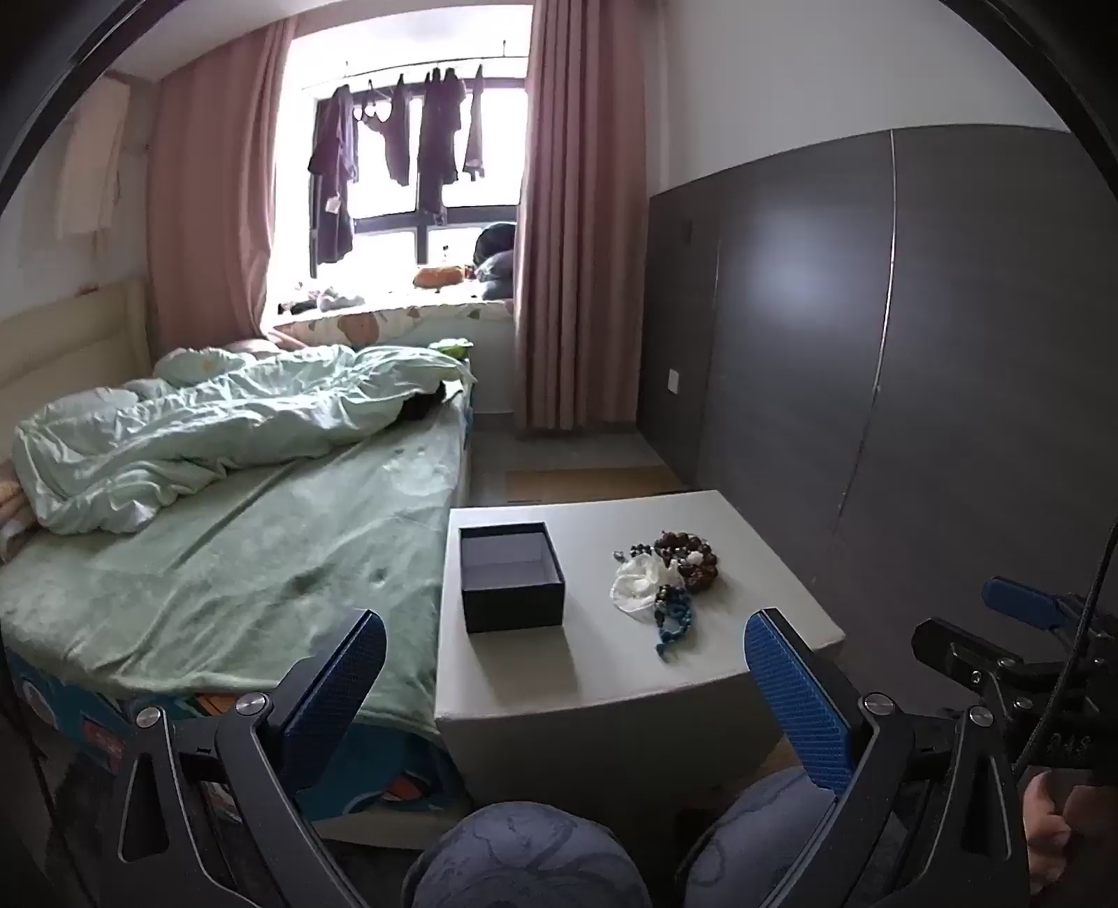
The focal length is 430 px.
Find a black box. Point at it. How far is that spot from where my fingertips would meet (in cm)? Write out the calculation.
Where the fingertips would meet: at (562, 598), depth ≈ 13.1 cm
Black box: at (514, 584), depth ≈ 41.9 cm
Ahead = object depth − fingertip depth = 41.9 − 13.1 = 28.8 cm
Right of the fingertips ≈ -4.8 cm
Down from the fingertips ≈ 6.3 cm
Total distance = √(ahead² + right² + down²) = √(28.8² + (-4.8)² + 6.3²) = 29.9 cm
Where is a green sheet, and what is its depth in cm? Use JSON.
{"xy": [230, 587], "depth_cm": 42.3}
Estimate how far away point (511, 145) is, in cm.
204.4
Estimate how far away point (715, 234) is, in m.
1.163
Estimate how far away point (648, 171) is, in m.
1.560
